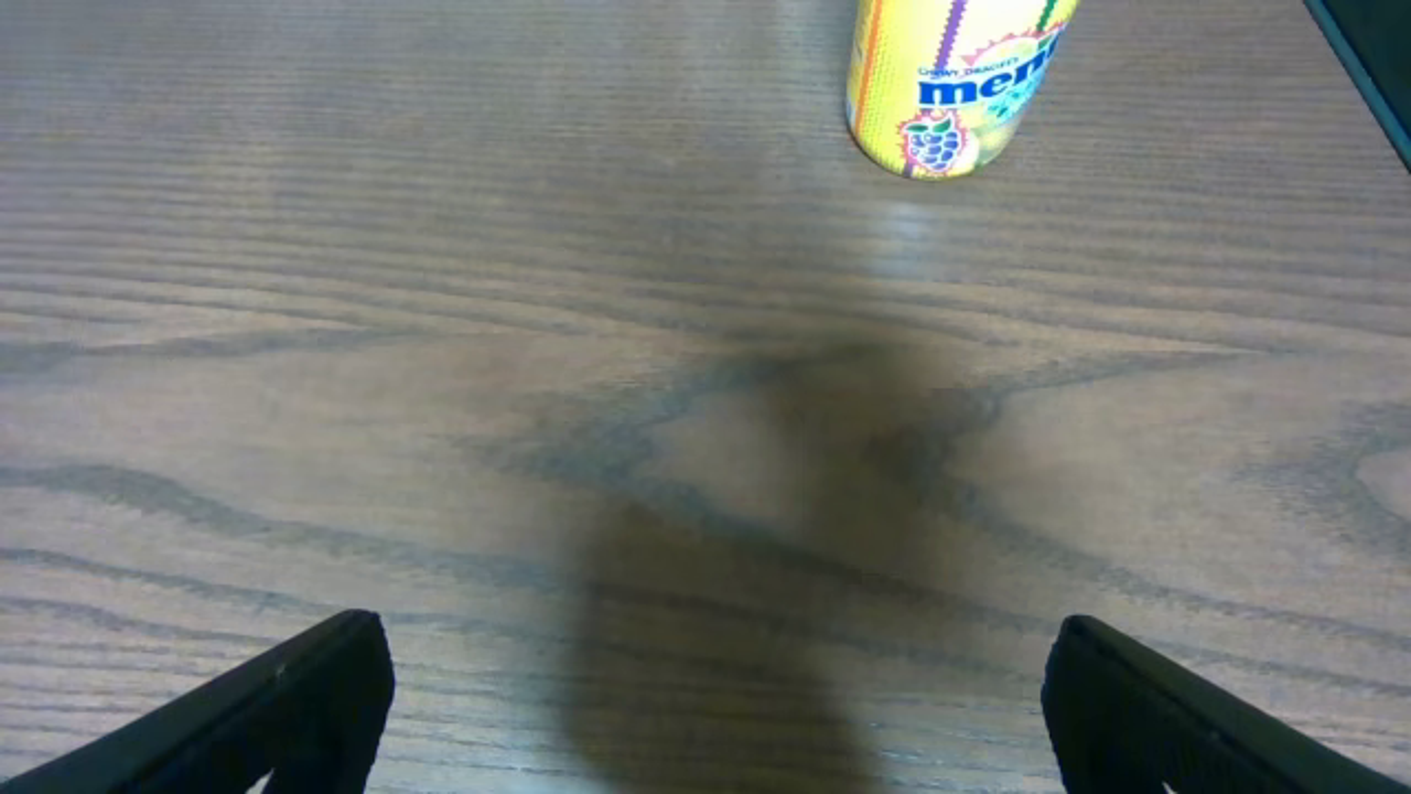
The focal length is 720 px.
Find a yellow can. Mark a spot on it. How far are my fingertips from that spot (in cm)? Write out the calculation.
Where the fingertips would meet: at (703, 650), depth ≈ 9.5 cm
Yellow can: at (949, 80), depth ≈ 19.4 cm
Forward = object depth − fingertip depth = 19.4 − 9.5 = 9.9 cm
Right of the fingertips ≈ 6.6 cm
Down from the fingertips ≈ -12.0 cm
Straight-line distance = √(forward² + right² + down²) = √(9.9² + 6.6² + (-12.0)²) = 16.9 cm
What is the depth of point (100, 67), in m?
0.272
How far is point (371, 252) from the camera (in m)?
0.235
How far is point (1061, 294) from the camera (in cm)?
21.7
